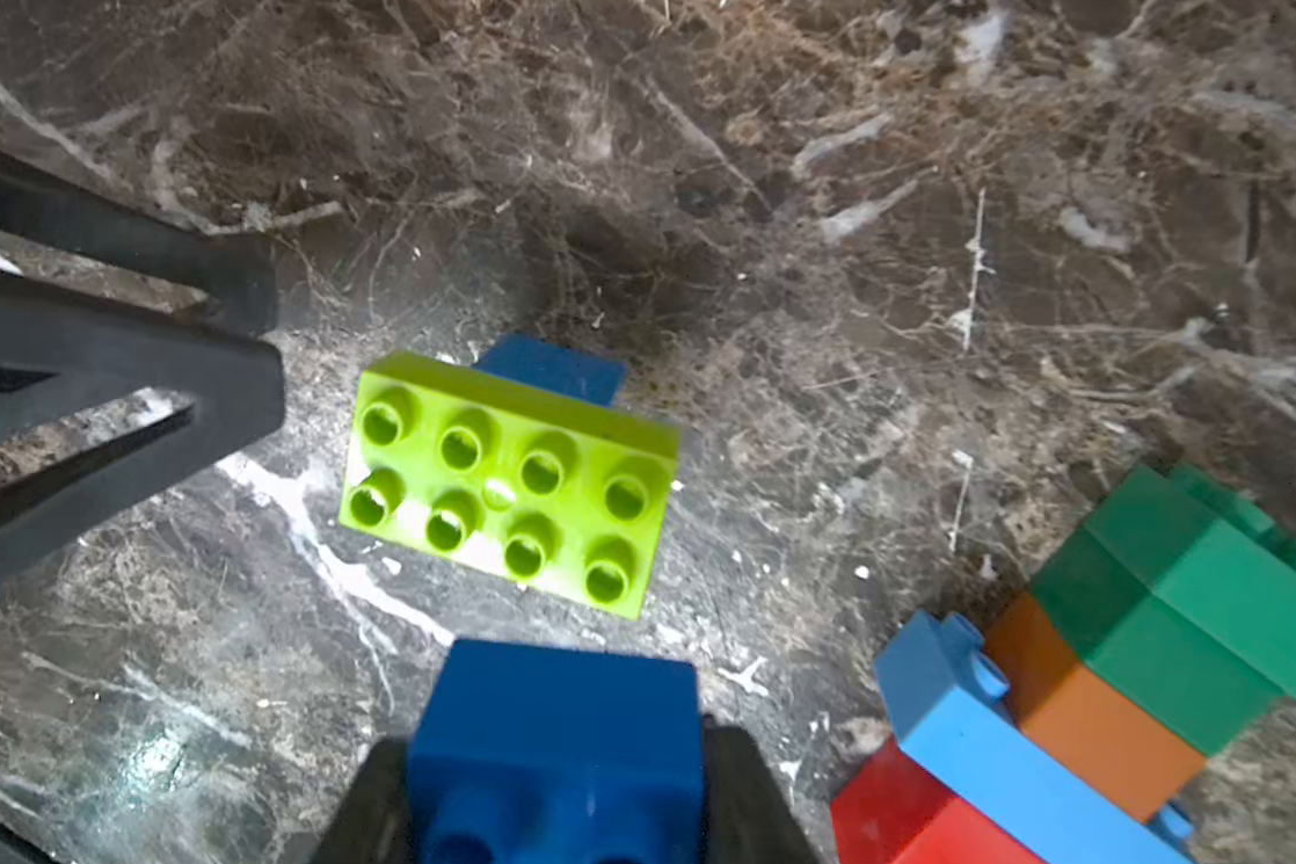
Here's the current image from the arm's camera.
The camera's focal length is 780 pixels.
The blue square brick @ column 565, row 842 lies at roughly 0.08 meters from the camera.
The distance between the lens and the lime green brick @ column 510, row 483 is 0.15 meters.
